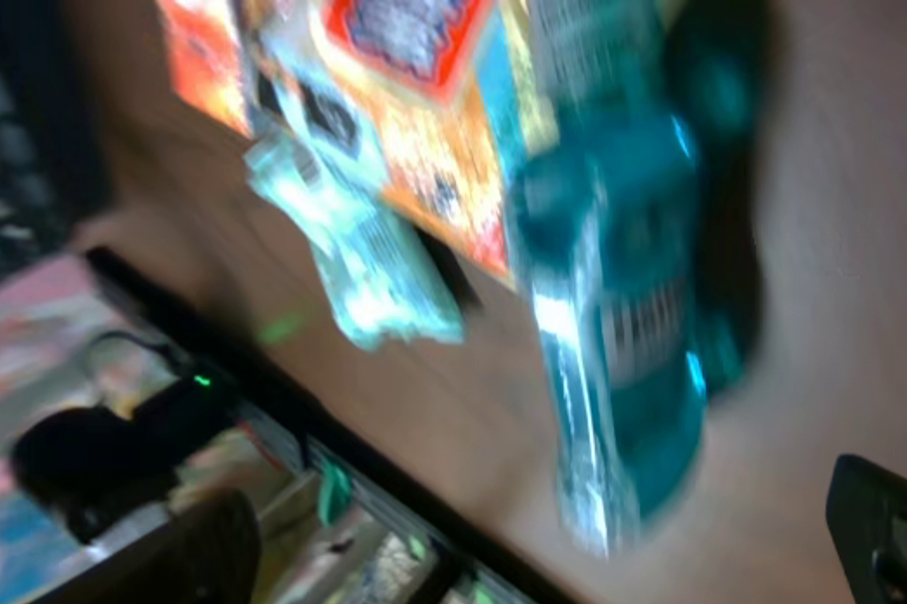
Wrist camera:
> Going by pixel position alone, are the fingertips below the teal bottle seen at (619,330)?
Yes.
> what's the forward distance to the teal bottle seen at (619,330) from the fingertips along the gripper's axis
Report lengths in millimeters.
Around 69 millimeters to go.
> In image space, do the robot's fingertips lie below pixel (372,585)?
No.
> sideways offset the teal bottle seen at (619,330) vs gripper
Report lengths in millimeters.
Roughly 27 millimeters to the right for the teal bottle seen at (619,330).
